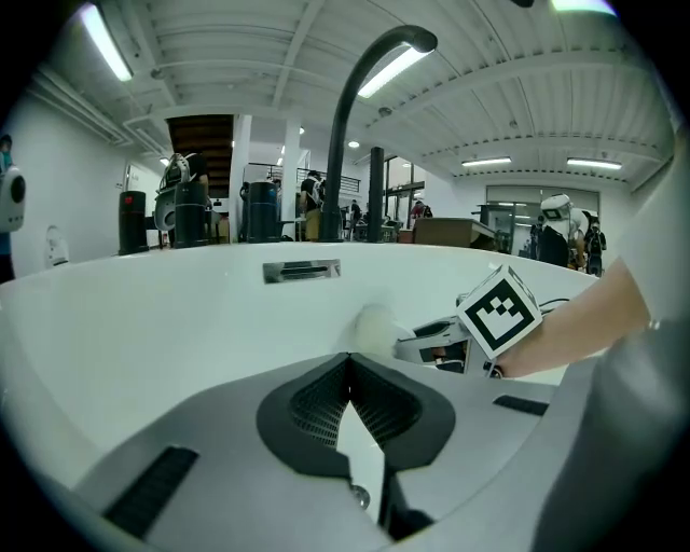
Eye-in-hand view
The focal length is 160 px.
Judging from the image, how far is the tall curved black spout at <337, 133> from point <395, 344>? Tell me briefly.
Just about 0.344 m.
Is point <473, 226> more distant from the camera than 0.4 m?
yes
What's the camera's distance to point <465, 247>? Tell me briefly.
Maybe 0.924 m.
